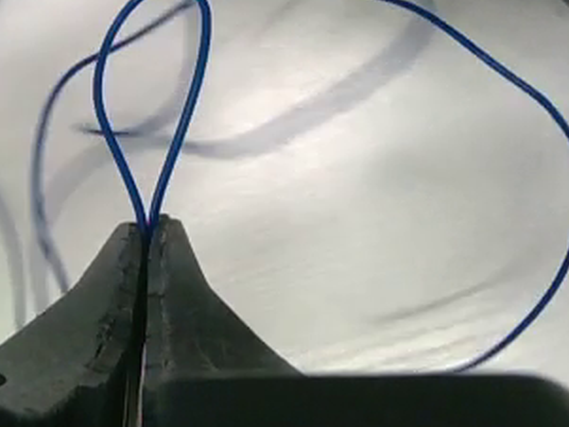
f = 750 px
Quick one: depth of pixel (418, 142)?
=> 23.1 centimeters
Quick one: depth of pixel (275, 333)?
=> 25.5 centimeters
Quick one: depth of pixel (488, 197)?
=> 22.9 centimeters
Quick one: depth of pixel (276, 74)?
=> 23.8 centimeters
Quick one: depth of pixel (48, 8)?
=> 25.4 centimeters
Quick one: depth of pixel (12, 153)?
=> 27.0 centimeters
Need depth of pixel (218, 102) from the camera.
=> 24.5 centimeters
Compute the norm of the vector from pixel (418, 142) to pixel (48, 8).
=> 13.6 centimeters
